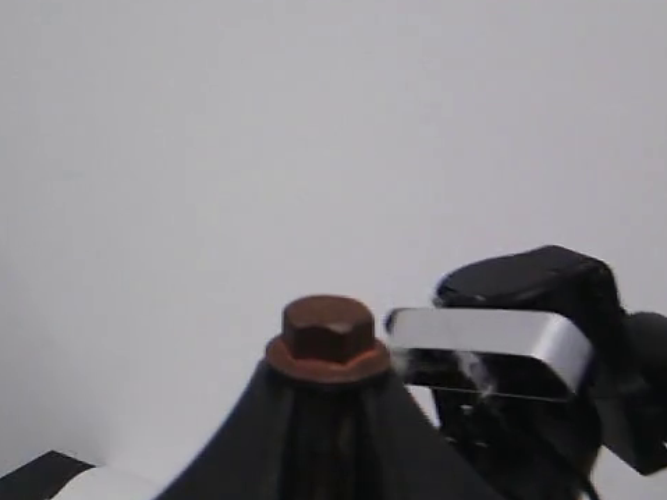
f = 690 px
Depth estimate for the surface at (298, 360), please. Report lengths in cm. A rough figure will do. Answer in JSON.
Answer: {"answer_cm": 10}
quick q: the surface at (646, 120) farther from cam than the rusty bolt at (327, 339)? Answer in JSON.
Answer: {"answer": true}
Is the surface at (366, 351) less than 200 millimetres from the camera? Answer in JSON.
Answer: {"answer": true}
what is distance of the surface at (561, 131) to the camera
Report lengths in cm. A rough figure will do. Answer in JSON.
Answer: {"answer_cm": 60}
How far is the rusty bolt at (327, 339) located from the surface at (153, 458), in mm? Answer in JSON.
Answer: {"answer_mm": 774}
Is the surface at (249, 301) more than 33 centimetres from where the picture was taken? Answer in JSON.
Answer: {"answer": true}
